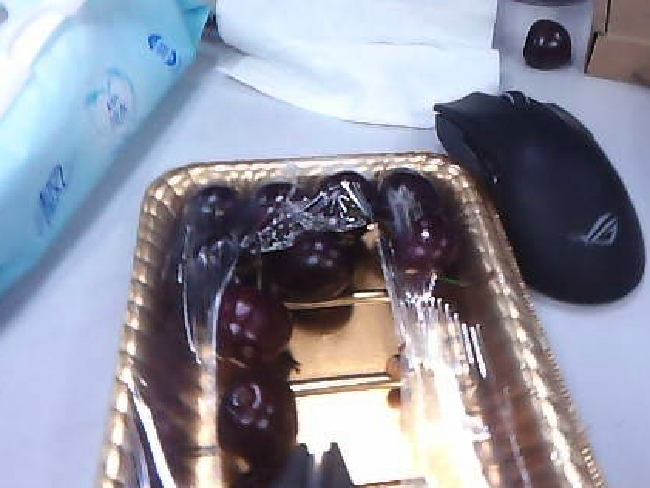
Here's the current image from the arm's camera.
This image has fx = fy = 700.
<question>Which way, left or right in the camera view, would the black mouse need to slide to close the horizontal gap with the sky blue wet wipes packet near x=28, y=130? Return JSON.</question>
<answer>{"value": "left"}</answer>
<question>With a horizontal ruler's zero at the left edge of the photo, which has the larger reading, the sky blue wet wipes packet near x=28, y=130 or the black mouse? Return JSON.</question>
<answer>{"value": "the black mouse"}</answer>
